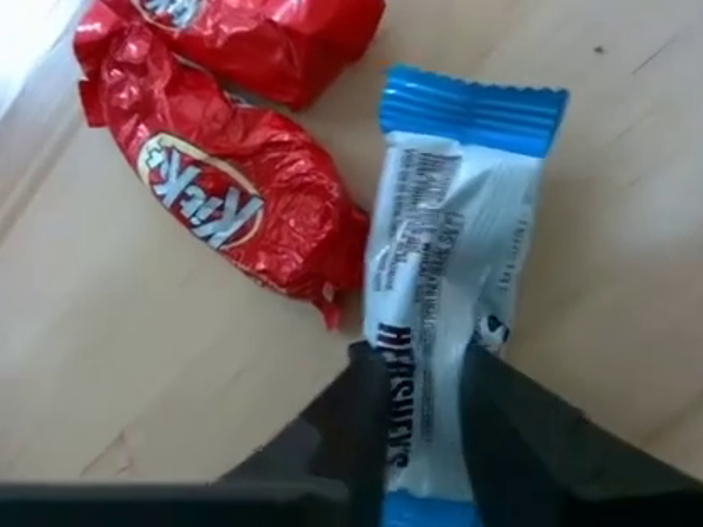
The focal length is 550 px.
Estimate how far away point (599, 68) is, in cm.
10.5
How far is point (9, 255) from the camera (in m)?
0.151
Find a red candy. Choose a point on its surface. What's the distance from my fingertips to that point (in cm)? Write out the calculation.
Where the fingertips would meet: at (425, 369), depth ≈ 11.0 cm
Red candy: at (232, 167), depth ≈ 11.3 cm
Ahead = object depth - fingertip depth = 11.3 - 11.0 = 0.3 cm
Right of the fingertips ≈ -4.0 cm
Down from the fingertips ≈ -4.1 cm
Total distance = sqrt(ahead^2 + right^2 + down^2) = sqrt(0.3^2 + (-4.0)^2 + (-4.1)^2) = 5.7 cm
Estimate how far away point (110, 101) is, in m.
0.123
